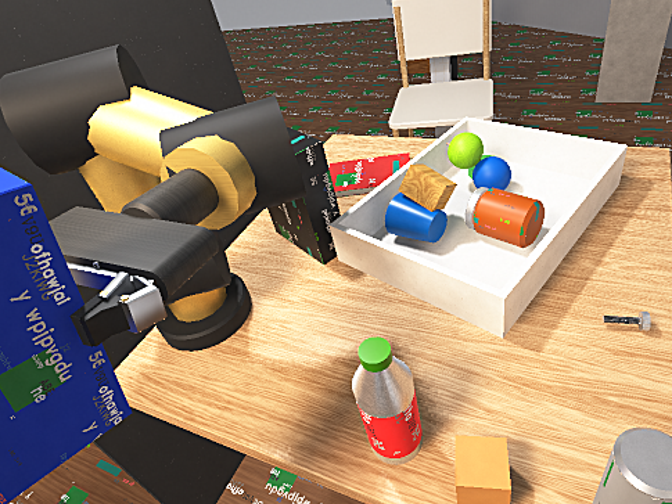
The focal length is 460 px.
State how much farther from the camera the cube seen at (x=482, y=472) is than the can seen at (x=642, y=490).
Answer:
11.0 centimetres
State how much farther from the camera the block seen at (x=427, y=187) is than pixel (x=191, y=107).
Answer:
22.2 centimetres
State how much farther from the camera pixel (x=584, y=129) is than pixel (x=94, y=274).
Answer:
216.8 centimetres
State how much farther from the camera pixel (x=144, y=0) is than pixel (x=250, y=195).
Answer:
47.9 centimetres
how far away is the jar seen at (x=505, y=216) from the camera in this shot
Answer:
66.9 centimetres
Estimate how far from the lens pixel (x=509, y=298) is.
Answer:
55.1 centimetres
